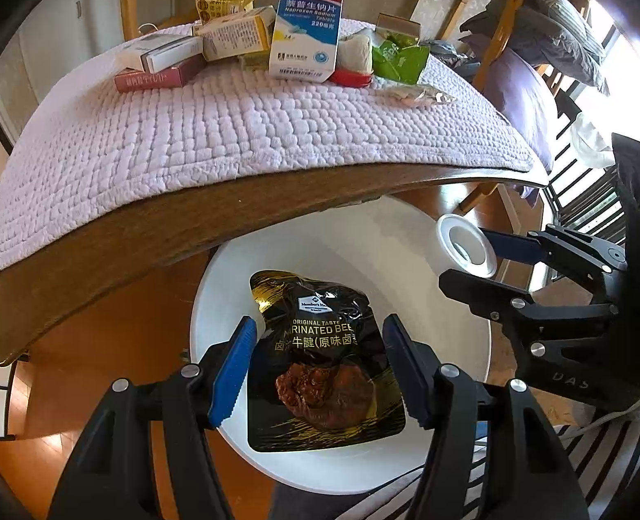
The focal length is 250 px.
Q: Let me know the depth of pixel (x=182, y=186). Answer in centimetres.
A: 11.1 centimetres
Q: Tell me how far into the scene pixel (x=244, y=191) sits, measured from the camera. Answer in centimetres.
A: 12.1 centimetres
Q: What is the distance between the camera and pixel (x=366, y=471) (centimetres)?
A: 15.1 centimetres
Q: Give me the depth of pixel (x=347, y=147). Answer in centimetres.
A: 14.2 centimetres
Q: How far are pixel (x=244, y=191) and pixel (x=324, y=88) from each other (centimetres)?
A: 12.1 centimetres
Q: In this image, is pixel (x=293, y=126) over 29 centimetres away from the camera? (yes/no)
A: no
